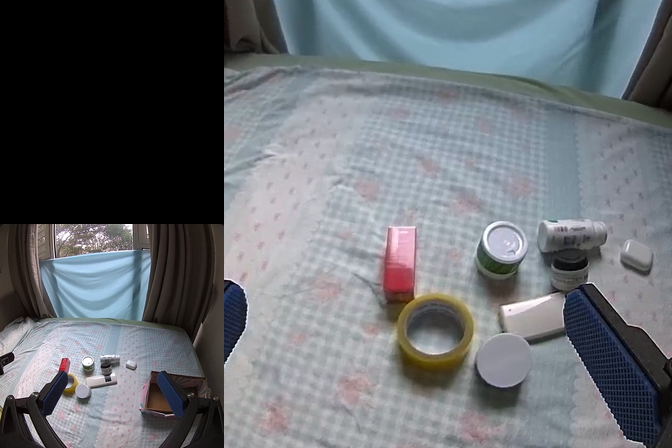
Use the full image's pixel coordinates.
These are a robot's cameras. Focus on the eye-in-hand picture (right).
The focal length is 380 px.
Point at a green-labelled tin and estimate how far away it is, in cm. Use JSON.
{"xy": [503, 248], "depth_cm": 51.8}
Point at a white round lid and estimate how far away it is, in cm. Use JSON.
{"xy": [504, 359], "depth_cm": 42.1}
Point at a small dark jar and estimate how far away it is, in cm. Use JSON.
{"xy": [570, 270], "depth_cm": 49.0}
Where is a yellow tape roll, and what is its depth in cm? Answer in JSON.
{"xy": [436, 338], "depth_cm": 46.9}
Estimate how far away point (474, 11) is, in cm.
95.0
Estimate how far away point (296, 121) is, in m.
0.807
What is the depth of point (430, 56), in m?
1.076
